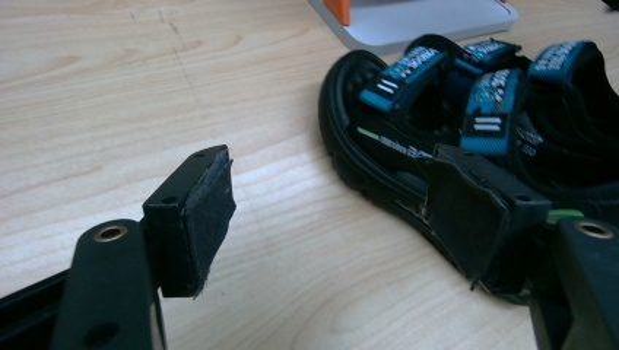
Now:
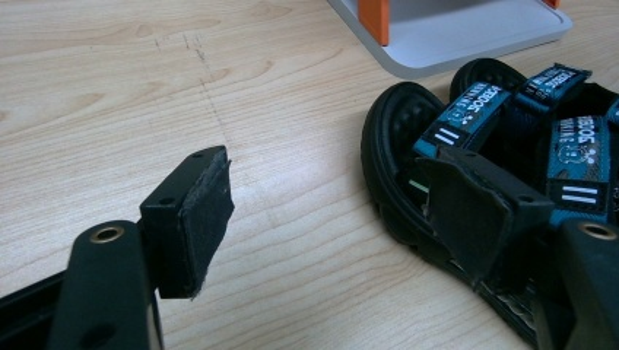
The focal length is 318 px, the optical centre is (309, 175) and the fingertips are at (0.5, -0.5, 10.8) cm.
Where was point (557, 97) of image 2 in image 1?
[487, 60]
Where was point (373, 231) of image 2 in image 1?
[327, 179]
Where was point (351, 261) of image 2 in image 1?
[306, 203]
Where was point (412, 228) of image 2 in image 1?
[362, 172]
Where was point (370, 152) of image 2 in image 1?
[325, 110]
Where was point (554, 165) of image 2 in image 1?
[471, 103]
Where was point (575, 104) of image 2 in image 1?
[502, 67]
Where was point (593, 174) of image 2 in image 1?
[499, 108]
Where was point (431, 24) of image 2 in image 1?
[391, 10]
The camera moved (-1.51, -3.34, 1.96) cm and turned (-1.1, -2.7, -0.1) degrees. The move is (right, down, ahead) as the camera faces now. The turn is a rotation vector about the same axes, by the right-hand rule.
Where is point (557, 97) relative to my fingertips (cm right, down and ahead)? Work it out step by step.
In image 1: (487, 60)
Lens distortion: small
With the camera's turn undone = (487, 60) rotated by (1.1, 2.7, 0.1) degrees = (509, 50)
Parallax in x = 509 − 557 = -48 px
Pixels from centre = 509 − 309 = 200 px
Depth = (focal length × move right − pixels from centre × move ahead) ÷ parallax = (318 × (-1.51) − 200 × 1.96) ÷ (-48) = (-480.18 − 392) ÷ (-48) = -872.18 ÷ (-48) = 18.2 cm
Right of the camera = (x − centre x) × depth ÷ focal length = (557 − 309) × 18.2 ÷ 318 = 14.2 cm
Down from the camera = (y − centre y) × depth ÷ focal length = (97 − 175) × 18.2 ÷ 318 = -4.5 cm
From the fingertips = (right, down, depth) − fingertips = (14.2, -4.5, 18.2) − (0.5, -0.5, 10.8) = (13.7, -4.0, 7.4) cm
Would the fingertips close on that exact spot? no
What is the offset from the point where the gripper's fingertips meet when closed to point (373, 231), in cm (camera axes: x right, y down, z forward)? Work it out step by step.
In image 1: (327, 179)
Lens distortion: small
With the camera's turn undone = (327, 179) rotated by (1.1, 2.7, 0.1) degrees = (342, 173)
Parallax in y = 173 − 231 = -58 px
Pixels from centre = 173 − 175 = -2 px
Depth = (focal length × move down − pixels from centre × move ahead) ÷ parallax = (318 × (-3.34) − (-2) × 1.96) ÷ (-58) = (-1062.12 − (-3.92)) ÷ (-58) = -1058.2 ÷ (-58) = 18.2 cm
Right of the camera = (x − centre x) × depth ÷ focal length = (373 − 309) × 18.2 ÷ 318 = 3.7 cm
Down from the camera = (y − centre y) × depth ÷ focal length = (231 − 175) × 18.2 ÷ 318 = 3.2 cm
From the fingertips = (right, down, depth) − fingertips = (3.7, 3.2, 18.2) − (0.5, -0.5, 10.8) = (3.2, 3.7, 7.4) cm
Would the fingertips close on that exact spot? no
